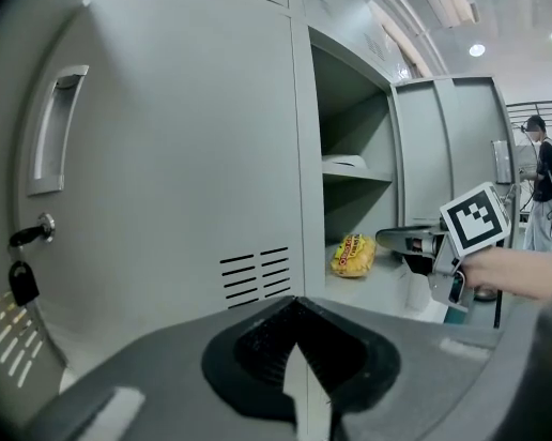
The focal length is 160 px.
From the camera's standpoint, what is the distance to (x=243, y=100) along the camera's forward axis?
0.125m

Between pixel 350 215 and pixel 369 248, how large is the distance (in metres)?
0.228

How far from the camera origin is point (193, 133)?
11.0 cm

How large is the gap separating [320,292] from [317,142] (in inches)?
7.01

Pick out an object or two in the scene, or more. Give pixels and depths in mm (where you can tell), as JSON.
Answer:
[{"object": "closed locker door", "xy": [196, 155], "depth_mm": 113}, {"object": "person", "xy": [545, 171]}, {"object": "yellow snack bag", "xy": [353, 256], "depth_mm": 266}]

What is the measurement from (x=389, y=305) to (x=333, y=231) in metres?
0.320

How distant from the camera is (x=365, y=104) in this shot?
349mm

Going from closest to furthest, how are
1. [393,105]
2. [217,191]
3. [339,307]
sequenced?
1. [339,307]
2. [217,191]
3. [393,105]

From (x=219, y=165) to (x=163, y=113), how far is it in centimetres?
6.1

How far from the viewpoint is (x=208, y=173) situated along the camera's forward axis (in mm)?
119

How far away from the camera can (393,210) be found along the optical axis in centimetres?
34.1

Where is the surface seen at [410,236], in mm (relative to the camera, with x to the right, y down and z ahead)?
(189, 23, 183)

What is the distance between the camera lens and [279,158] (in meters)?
0.146

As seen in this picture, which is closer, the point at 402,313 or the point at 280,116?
the point at 280,116

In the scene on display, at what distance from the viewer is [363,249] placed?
0.265 meters

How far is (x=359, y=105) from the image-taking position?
0.364 metres

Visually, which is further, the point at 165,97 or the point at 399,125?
the point at 399,125

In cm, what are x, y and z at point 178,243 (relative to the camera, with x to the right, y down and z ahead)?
(-7.3, 1.7, 11.2)
